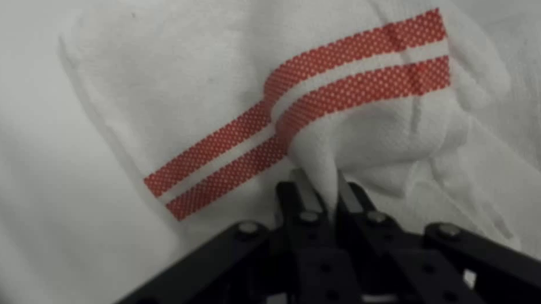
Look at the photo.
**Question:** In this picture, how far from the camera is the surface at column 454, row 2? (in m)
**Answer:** 0.175 m

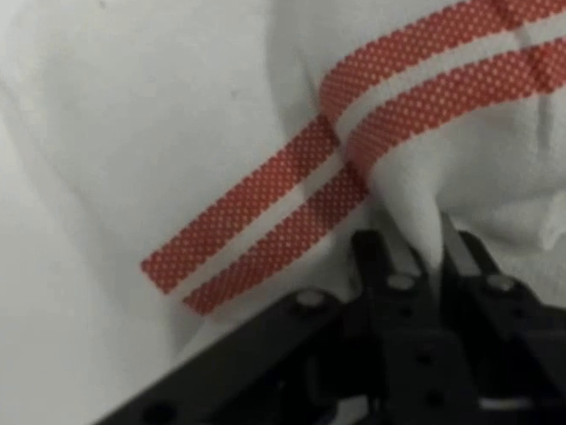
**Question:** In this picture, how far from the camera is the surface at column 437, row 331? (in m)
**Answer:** 0.107 m

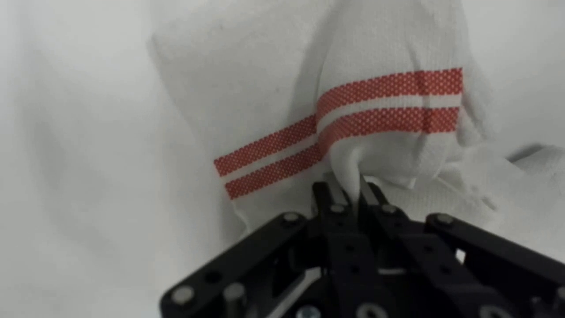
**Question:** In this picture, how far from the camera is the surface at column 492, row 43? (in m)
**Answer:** 0.162 m

